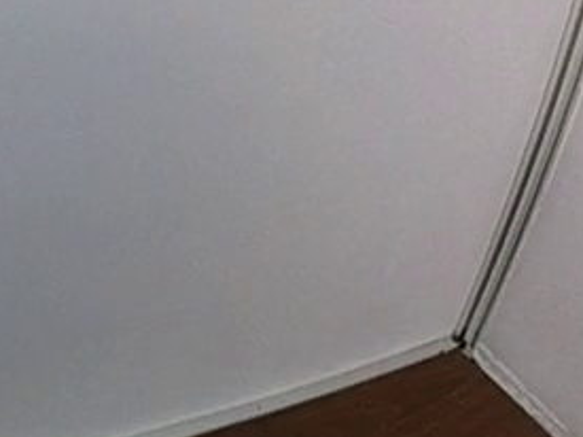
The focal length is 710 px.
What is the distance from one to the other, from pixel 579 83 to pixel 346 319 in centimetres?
41.3

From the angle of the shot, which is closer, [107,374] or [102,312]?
[102,312]

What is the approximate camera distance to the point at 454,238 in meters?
0.895

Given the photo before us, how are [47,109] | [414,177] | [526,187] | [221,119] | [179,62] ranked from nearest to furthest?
[47,109]
[179,62]
[221,119]
[414,177]
[526,187]

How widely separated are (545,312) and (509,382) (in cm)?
11.1

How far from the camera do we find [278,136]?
641mm

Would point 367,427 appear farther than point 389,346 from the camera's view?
No

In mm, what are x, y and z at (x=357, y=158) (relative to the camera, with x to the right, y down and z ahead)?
(66, -61, 716)

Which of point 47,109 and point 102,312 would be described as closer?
point 47,109

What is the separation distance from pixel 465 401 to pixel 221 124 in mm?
514

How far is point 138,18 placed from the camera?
0.503 m

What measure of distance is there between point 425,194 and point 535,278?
0.247 m

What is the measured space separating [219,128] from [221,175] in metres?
0.047

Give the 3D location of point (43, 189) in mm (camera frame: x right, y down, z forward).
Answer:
(-192, -22, 529)

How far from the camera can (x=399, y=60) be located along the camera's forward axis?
68.0cm

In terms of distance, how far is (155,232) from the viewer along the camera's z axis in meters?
0.615

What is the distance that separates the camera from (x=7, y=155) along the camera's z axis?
497 mm

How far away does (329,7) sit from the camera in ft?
1.968

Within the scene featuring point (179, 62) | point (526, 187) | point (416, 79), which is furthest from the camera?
point (526, 187)

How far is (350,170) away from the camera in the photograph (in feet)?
2.356

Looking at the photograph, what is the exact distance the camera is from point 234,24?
55.4cm

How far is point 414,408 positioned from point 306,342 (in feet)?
0.550

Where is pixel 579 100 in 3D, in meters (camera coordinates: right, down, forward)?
(0.366, -0.146, 0.847)
